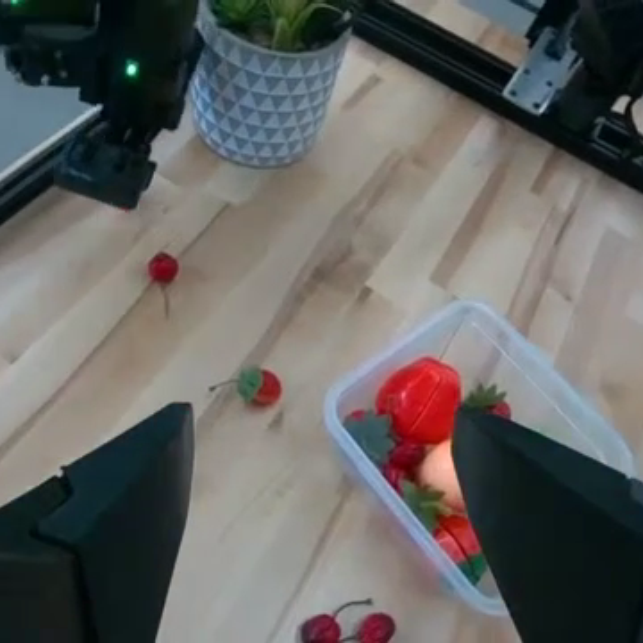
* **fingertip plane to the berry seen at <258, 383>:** 28.9 centimetres
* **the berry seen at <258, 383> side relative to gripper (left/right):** Left
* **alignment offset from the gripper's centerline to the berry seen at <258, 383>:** 2.2 centimetres to the left; 12.8 centimetres down
